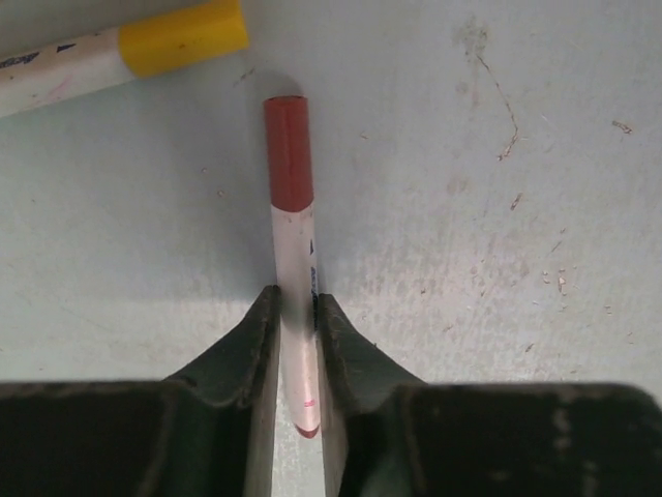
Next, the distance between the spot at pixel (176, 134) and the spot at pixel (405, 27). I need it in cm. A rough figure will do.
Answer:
About 7 centimetres.
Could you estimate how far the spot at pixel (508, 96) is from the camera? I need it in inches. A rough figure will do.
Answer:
About 5 inches.
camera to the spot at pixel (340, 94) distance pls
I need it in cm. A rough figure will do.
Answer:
About 12 centimetres.
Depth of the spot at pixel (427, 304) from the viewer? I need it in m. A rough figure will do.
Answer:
About 0.16 metres.
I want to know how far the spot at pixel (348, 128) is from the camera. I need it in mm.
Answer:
About 129 millimetres.
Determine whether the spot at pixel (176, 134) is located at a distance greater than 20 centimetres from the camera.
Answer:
No.
